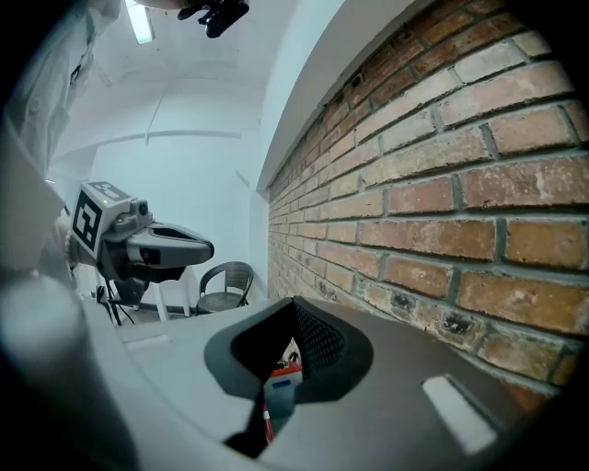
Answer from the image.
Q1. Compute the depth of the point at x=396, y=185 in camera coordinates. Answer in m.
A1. Roughly 0.203 metres

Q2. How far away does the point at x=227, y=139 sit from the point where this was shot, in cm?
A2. Roughly 136.7 centimetres

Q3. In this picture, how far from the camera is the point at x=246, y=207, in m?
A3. Roughly 1.426 metres

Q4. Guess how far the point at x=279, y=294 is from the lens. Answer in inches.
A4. Roughly 36.5 inches

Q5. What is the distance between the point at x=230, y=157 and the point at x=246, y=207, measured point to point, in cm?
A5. Roughly 60.7 centimetres

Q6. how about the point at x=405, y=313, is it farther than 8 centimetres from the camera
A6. Yes

